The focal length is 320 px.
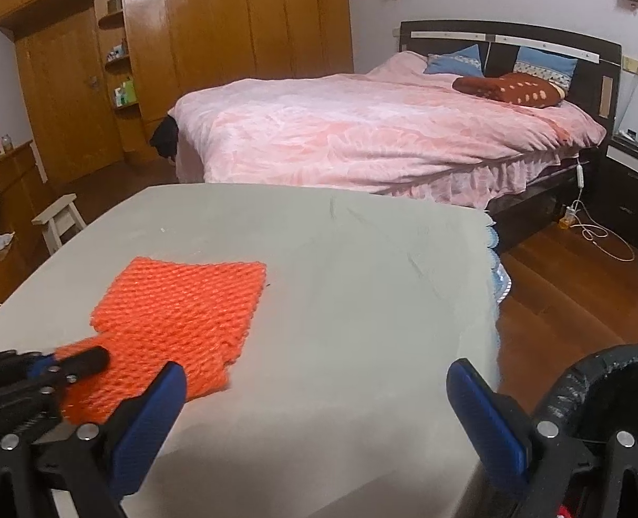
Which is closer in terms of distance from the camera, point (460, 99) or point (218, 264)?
point (218, 264)

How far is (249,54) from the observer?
2.63 meters

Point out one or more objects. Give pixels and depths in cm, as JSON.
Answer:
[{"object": "sleeves", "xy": [190, 301], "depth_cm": 24.3}, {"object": "wooden wardrobe", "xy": [211, 38], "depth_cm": 236.6}, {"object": "white stool", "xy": [64, 222], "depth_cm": 141.7}, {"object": "pink bed", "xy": [369, 133], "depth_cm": 68.2}]

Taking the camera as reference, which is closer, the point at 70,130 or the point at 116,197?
the point at 116,197

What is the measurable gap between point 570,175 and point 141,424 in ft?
5.33

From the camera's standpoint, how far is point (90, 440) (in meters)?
0.06

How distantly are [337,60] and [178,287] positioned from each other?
3.62 m

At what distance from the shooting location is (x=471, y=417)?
0.08 meters

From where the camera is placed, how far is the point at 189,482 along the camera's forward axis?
14.2 cm

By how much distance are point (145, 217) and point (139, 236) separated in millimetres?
62

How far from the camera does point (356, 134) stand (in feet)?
2.21

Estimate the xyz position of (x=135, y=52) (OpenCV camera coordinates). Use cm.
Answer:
(-161.1, -185.5, 208.3)

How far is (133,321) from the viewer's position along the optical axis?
222 mm

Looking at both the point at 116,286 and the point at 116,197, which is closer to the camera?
the point at 116,286

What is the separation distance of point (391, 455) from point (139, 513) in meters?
0.15

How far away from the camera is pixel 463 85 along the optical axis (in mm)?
1346

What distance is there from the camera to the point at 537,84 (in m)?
1.18

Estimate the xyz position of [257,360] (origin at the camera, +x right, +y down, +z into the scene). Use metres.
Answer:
(-0.043, 0.071, 0.216)
